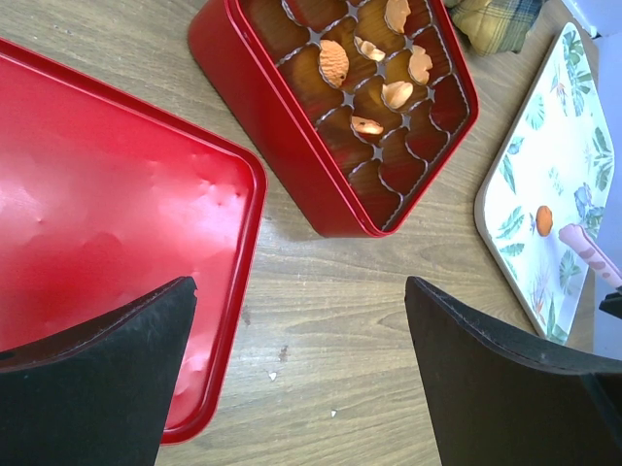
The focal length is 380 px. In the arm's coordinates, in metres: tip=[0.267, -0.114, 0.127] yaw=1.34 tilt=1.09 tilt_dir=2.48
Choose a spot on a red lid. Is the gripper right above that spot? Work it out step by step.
Red lid: pixel (97, 214)
Where the gripper would land: (192, 277)
Offset right in the image ≈ -0.054 m
Offset up in the image ≈ 0.036 m
Image right, in the arm's axes = (cos(yaw), sin(yaw)) = (cos(1.34), sin(1.34)) = (0.229, 0.973)
Image up, in the arm's axes = (-sin(yaw), cos(yaw)) = (-0.973, 0.229)
Move = offset right * image right + offset up * image up = -0.054 * (0.229, 0.973) + 0.036 * (-0.973, 0.229) = (-0.047, -0.044) m
Target = tip + move = (0.267, -0.114) + (-0.047, -0.044) = (0.220, -0.158) m
Length of the move = sqrt((-0.047)^2 + (-0.044)^2) = 0.064 m
Lined up (within 0.02 m)? 0.064 >= 0.02, so no
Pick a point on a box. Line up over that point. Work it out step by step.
Box: pixel (292, 155)
Where the gripper would land: (192, 277)
Offset right in the image ≈ 0.054 m
Offset up in the image ≈ 0.078 m
Image right, in the arm's axes = (cos(yaw), sin(yaw)) = (cos(1.34), sin(1.34)) = (0.229, 0.973)
Image up, in the arm's axes = (-sin(yaw), cos(yaw)) = (-0.973, 0.229)
Move = offset right * image right + offset up * image up = 0.054 * (0.229, 0.973) + 0.078 * (-0.973, 0.229) = (-0.064, 0.070) m
Target = tip + move = (0.267, -0.114) + (-0.064, 0.070) = (0.203, -0.044) m
Length of the move = sqrt((-0.064)^2 + 0.070^2) = 0.095 m
Lined up already (within 0.02 m)? 0.095 >= 0.02, so no
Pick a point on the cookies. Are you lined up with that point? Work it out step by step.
Cookies: pixel (333, 61)
Where the gripper would land: (192, 277)
Offset right in the image ≈ 0.080 m
Offset up in the image ≈ 0.146 m
Image right, in the arm's axes = (cos(yaw), sin(yaw)) = (cos(1.34), sin(1.34)) = (0.229, 0.973)
Image up, in the arm's axes = (-sin(yaw), cos(yaw)) = (-0.973, 0.229)
Move = offset right * image right + offset up * image up = 0.080 * (0.229, 0.973) + 0.146 * (-0.973, 0.229) = (-0.124, 0.111) m
Target = tip + move = (0.267, -0.114) + (-0.124, 0.111) = (0.143, -0.003) m
Length of the move = sqrt((-0.124)^2 + 0.111^2) = 0.166 m
Lined up (within 0.02 m)? 0.166 >= 0.02, so no
